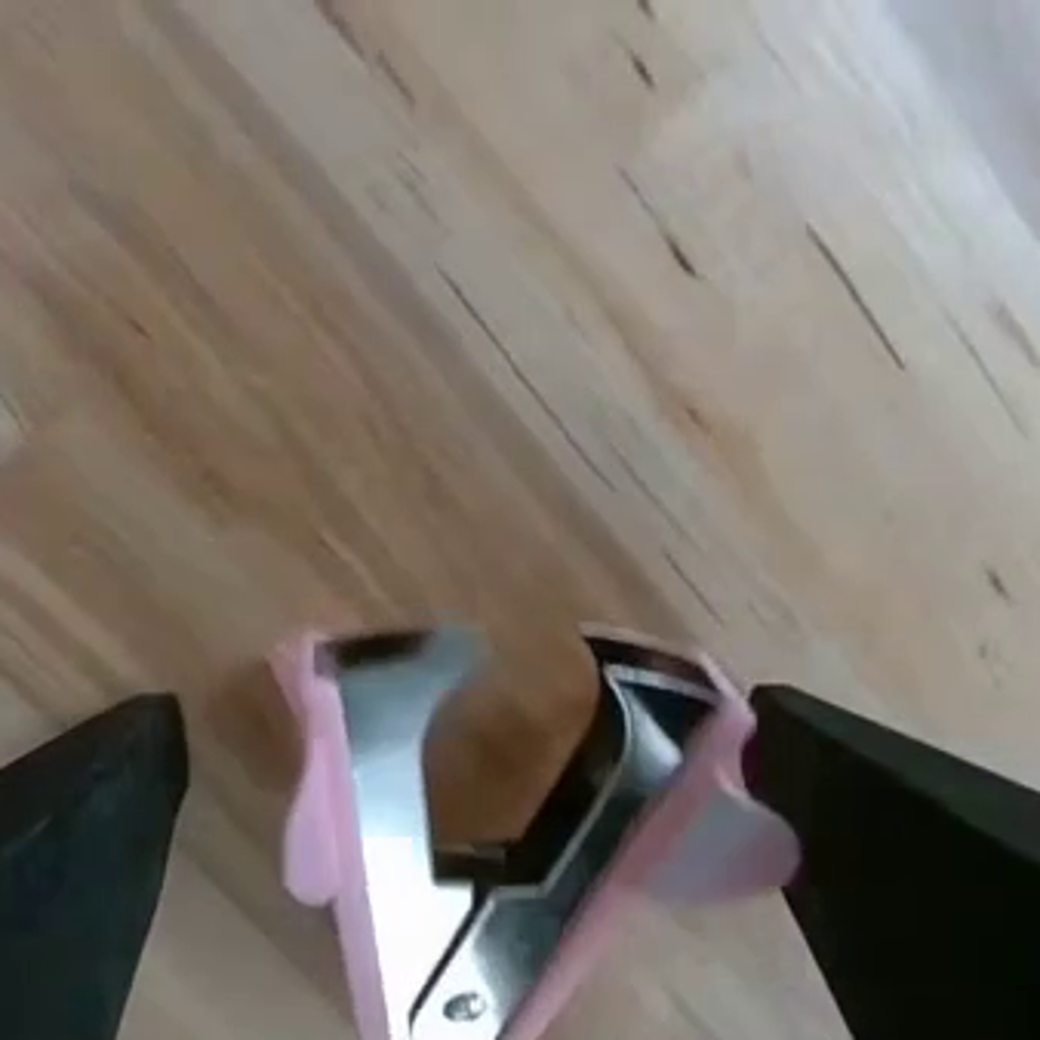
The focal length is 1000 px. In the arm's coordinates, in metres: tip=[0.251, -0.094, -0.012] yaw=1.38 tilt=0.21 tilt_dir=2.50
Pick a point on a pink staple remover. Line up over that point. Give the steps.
Pink staple remover: at (506, 856)
Where the gripper would land: (467, 702)
Offset right in the picture ≈ 0.003 m
Offset up in the picture ≈ -0.014 m
Picture right, in the arm's axes = (cos(yaw), sin(yaw)) = (cos(1.38), sin(1.38)) = (0.190, 0.982)
Picture up, in the arm's axes = (-sin(yaw), cos(yaw)) = (-0.982, 0.190)
Move = offset right × picture right + offset up × picture up = 0.003 × (0.190, 0.982) + (-0.014) × (-0.982, 0.190) = (0.014, 0.000) m
Target = tip + move = (0.251, -0.094) + (0.014, 0.000) = (0.265, -0.094) m
Distance to move = √(0.014² + 0.000²) = 0.014 m
Lined up already (within 0.02 m)? 0.014 < 0.02, so yes
